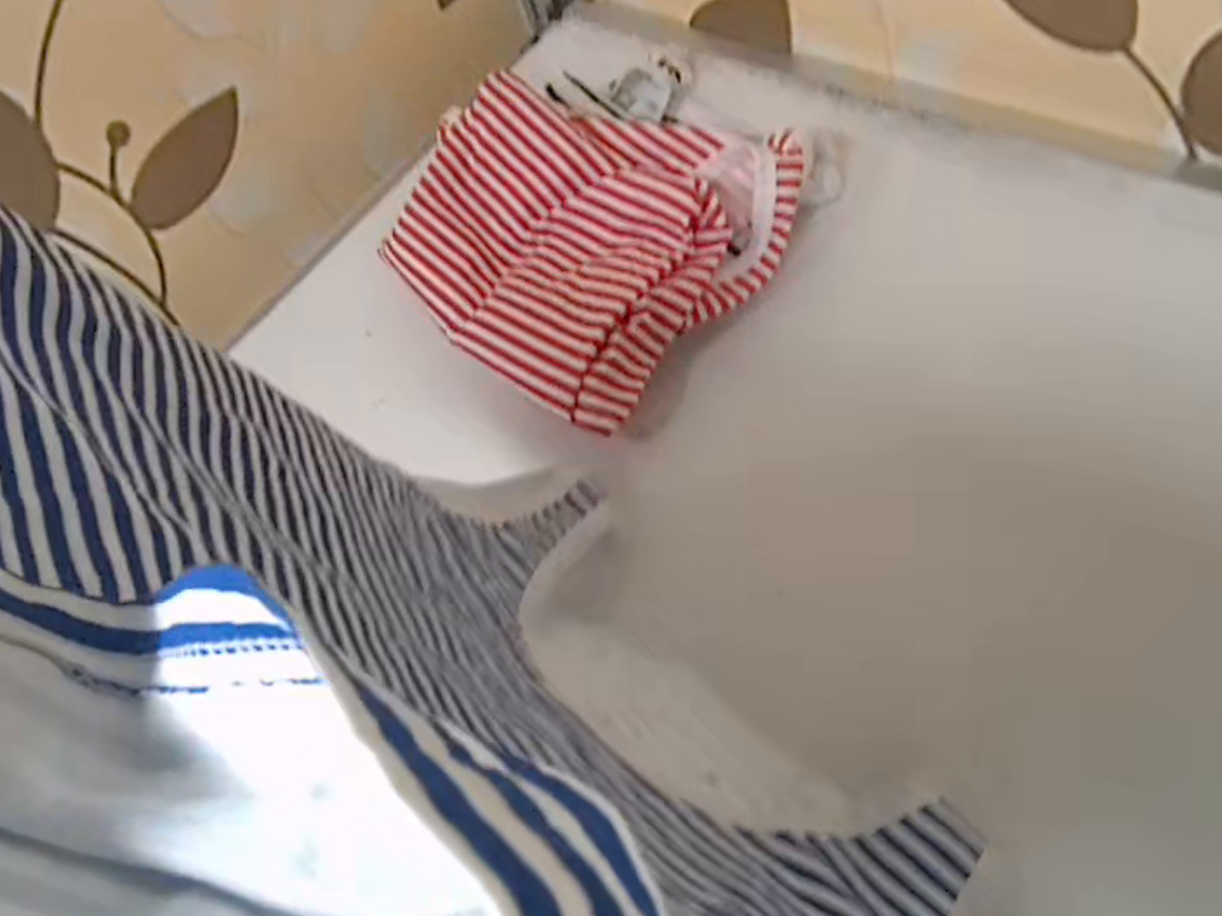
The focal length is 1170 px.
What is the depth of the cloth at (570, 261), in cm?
73.8
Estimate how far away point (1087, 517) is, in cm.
54.0
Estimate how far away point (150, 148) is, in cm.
81.7
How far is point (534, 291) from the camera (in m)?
0.700
